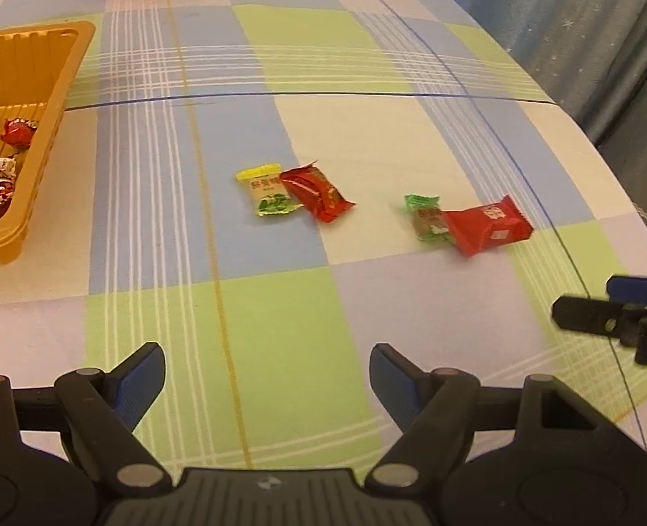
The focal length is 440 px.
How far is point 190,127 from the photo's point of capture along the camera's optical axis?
316mm

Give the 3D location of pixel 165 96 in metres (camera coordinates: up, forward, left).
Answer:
(0.140, 0.330, 0.130)

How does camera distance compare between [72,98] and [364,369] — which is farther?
[72,98]

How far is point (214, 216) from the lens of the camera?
277 mm

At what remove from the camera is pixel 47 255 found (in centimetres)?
23.1

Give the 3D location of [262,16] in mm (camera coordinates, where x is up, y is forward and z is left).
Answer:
(279, 436, 63)

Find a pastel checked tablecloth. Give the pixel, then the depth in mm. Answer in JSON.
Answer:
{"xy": [291, 66], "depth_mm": 388}

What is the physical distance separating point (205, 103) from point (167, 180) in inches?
3.60

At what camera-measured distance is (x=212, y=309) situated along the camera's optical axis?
0.242 meters

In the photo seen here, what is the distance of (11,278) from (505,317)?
0.328 metres

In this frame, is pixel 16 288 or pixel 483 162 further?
pixel 483 162

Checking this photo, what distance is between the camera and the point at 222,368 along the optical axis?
0.740ft

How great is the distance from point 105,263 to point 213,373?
95mm

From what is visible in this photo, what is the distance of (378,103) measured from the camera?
387 mm

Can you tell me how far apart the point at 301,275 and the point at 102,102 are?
222 millimetres

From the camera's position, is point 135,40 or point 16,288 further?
point 135,40

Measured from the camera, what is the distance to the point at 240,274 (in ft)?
0.853

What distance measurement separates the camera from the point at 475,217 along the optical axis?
1.000 feet
